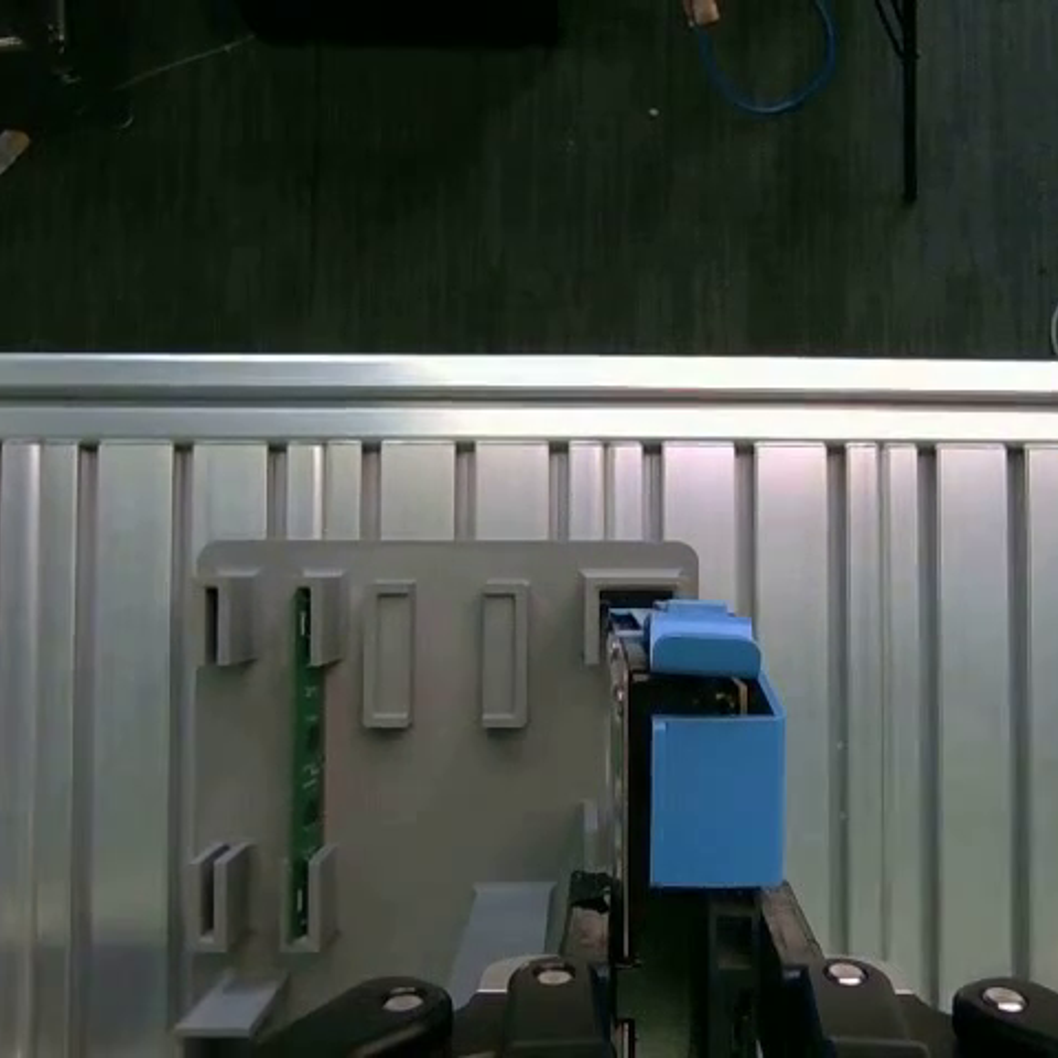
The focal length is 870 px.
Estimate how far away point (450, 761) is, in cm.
35.5
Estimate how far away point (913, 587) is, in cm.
37.4
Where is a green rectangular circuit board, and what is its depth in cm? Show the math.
Position in the image: (307, 695)
Edges: (306, 589), (306, 933)
Span in the image = 933 − 589 = 344 px
True span ≈ 13.3 cm
Distance from the camera = focal length × true span / span in the image = 870 × 13.3 / 344 = 33.6 cm
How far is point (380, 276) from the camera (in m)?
1.186
